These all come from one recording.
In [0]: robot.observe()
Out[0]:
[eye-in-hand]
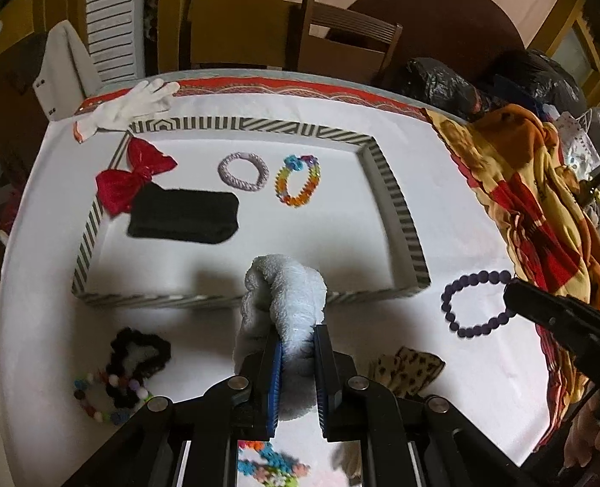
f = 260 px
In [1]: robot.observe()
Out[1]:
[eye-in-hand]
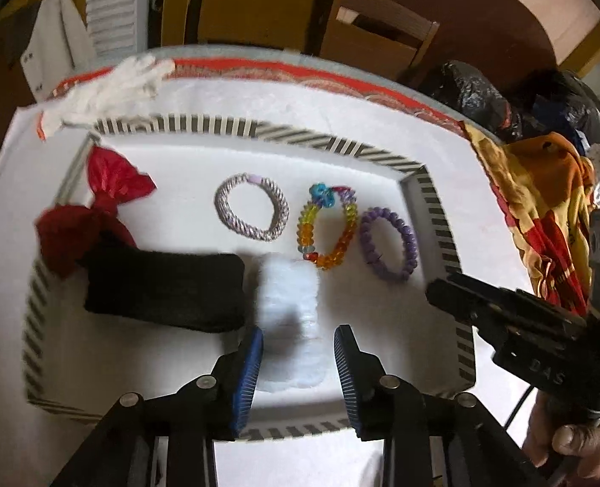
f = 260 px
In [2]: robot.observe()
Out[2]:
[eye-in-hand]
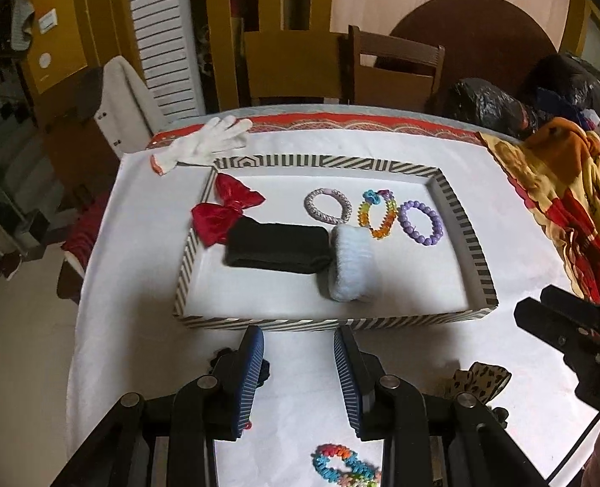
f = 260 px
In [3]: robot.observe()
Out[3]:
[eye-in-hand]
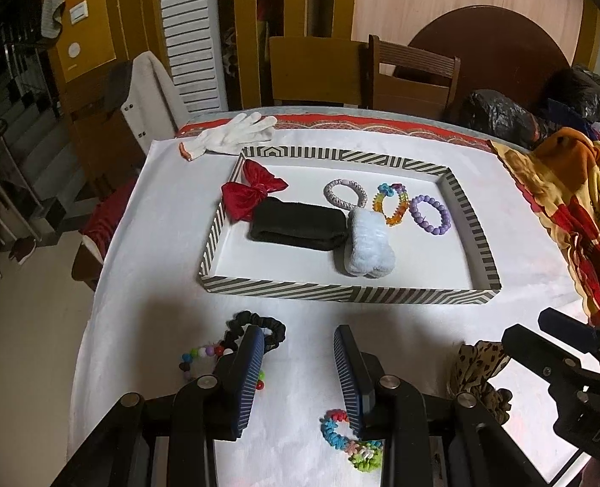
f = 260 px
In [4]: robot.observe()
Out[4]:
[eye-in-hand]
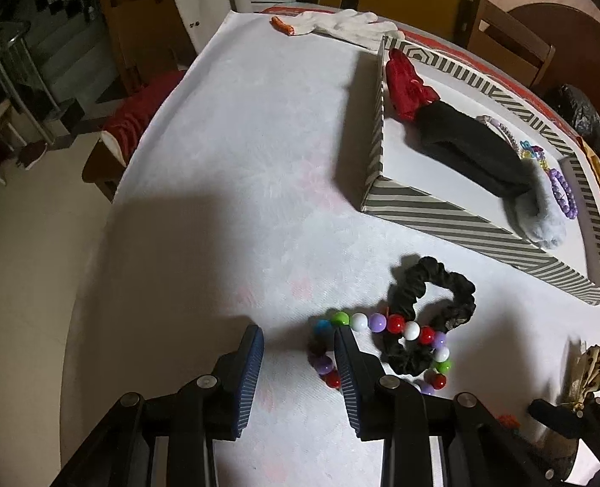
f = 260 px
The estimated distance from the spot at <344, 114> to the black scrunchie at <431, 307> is 158 millimetres.
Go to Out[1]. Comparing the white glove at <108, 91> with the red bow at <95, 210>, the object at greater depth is the white glove.
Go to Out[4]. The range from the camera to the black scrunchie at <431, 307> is 136 millimetres.
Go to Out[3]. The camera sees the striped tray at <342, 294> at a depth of 243 millimetres.
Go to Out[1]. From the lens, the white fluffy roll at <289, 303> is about 146 millimetres away.
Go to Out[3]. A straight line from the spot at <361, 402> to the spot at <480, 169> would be 577 millimetres long.
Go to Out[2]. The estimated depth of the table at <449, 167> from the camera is 420 millimetres.
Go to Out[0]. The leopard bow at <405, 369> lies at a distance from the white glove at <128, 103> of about 519 millimetres.
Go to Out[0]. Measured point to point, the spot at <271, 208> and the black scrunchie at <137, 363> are 202 millimetres apart.
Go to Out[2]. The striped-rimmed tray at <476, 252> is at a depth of 265 millimetres.
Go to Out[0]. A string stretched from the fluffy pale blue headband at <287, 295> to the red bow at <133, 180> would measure 220 millimetres.
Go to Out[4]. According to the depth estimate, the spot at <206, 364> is 117 millimetres from the camera.
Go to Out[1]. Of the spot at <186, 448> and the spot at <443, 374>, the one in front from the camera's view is the spot at <186, 448>.
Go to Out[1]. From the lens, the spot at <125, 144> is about 192 millimetres away.
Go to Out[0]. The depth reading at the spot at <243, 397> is 70 millimetres.
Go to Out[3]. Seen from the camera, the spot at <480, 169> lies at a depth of 453 millimetres.
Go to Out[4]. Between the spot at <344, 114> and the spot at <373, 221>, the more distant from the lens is the spot at <344, 114>.
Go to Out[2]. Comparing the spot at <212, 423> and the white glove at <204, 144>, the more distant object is the white glove at <204, 144>.
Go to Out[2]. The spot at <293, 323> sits 214 millimetres from the camera.
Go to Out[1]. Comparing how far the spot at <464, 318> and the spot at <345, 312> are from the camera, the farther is the spot at <345, 312>.
